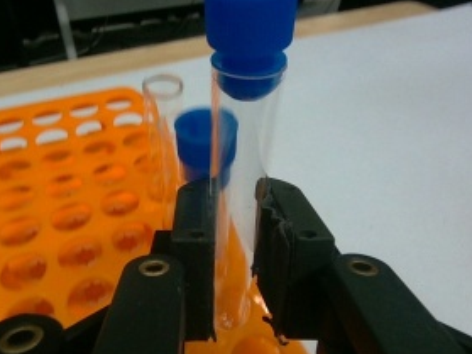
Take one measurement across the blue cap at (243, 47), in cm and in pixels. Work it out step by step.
Real size ≈ 1.2 cm
Endpoints: (212, 47), (286, 47)
Size in pixels = 286 - 212 = 74 px
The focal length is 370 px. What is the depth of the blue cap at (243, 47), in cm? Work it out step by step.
Distance = focal length * real size / size in pixels = 370 * 1.2 / 74 = 6.0 cm
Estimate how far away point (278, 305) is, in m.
0.082
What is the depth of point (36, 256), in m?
0.150
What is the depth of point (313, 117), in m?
0.317
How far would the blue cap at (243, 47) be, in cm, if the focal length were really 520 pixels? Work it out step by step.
Distance = focal length * real size / size in pixels = 520 * 1.2 / 74 = 8.4 cm
